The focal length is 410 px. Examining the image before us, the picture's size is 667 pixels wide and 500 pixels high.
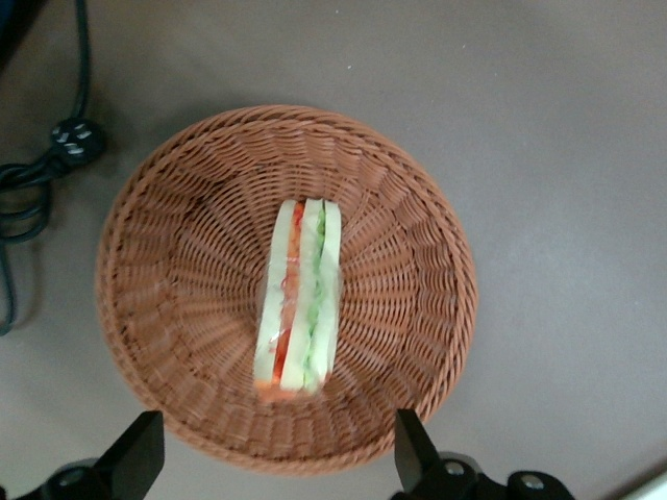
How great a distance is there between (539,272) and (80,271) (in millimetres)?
412

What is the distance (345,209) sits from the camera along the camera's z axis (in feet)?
1.100

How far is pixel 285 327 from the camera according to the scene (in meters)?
0.257

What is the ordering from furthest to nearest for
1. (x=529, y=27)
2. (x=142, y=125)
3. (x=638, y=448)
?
1. (x=638, y=448)
2. (x=142, y=125)
3. (x=529, y=27)

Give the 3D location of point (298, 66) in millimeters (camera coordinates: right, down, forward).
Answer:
(-31, -155, 331)

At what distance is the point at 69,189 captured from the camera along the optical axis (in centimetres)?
35.7

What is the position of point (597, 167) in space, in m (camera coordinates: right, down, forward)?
(0.216, -0.073, 0.332)

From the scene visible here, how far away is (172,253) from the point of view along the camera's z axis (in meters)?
0.345

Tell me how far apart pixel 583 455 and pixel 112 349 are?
1.404 feet

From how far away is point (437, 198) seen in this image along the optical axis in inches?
11.47

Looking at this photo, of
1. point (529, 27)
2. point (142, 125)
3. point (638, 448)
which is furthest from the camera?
point (638, 448)

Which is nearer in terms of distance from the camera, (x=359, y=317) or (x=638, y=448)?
(x=359, y=317)

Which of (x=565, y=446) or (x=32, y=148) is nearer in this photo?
(x=32, y=148)

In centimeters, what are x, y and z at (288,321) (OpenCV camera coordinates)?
(-3.1, 4.3, 26.0)

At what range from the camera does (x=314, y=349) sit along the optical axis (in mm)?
253

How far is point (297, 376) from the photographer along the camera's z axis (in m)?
0.242

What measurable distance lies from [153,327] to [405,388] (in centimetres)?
21.7

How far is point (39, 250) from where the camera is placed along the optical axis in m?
0.369

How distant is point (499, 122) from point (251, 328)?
0.272m

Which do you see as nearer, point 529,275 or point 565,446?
point 529,275

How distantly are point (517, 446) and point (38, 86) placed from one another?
53.5 cm

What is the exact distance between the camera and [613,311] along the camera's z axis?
35.2cm

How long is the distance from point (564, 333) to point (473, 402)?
102mm
